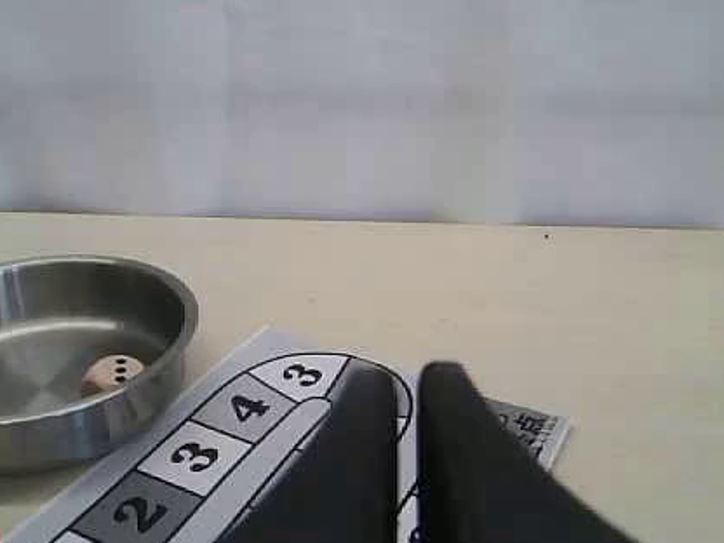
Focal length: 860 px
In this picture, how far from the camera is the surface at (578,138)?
69.0 centimeters
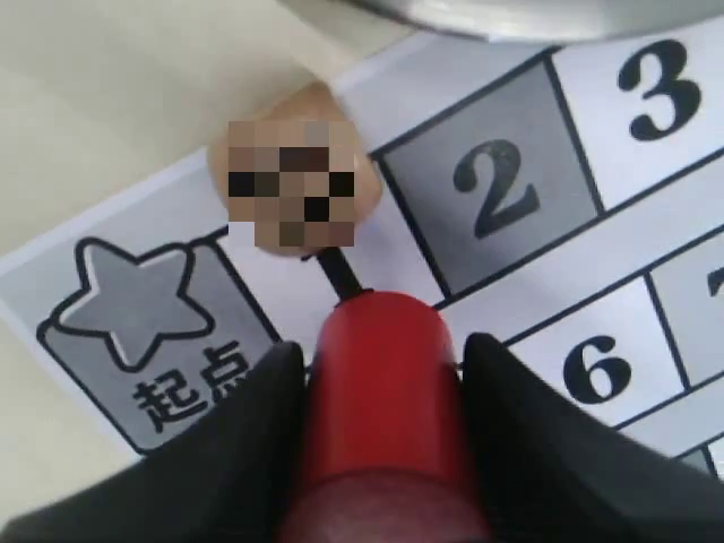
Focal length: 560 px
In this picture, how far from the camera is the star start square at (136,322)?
14.8 centimeters
